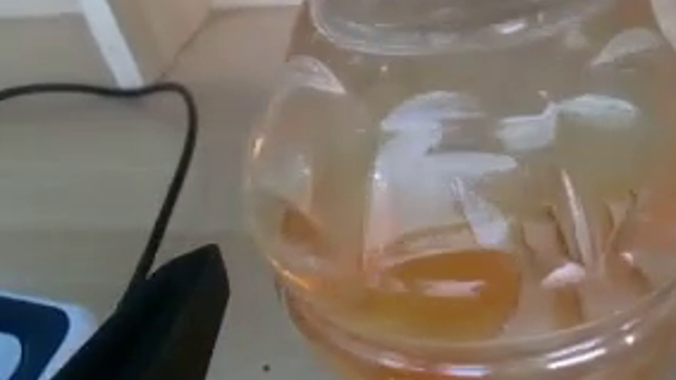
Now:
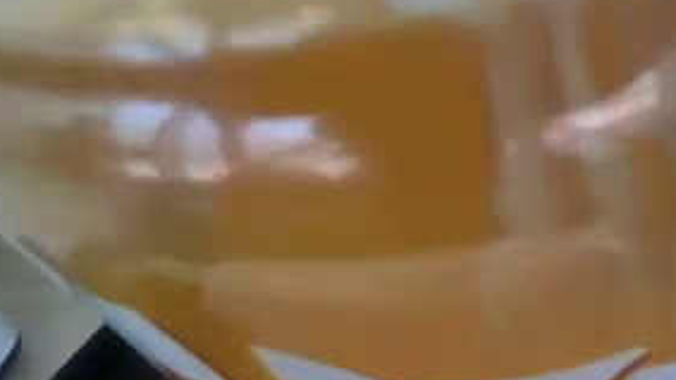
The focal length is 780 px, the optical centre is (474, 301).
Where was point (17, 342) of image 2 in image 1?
out of view
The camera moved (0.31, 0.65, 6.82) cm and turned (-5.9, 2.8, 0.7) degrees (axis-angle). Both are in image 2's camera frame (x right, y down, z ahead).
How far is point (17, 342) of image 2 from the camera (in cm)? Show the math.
Match in image 1: out of view, so can't triangulate
Depth ≈ 21.6 cm
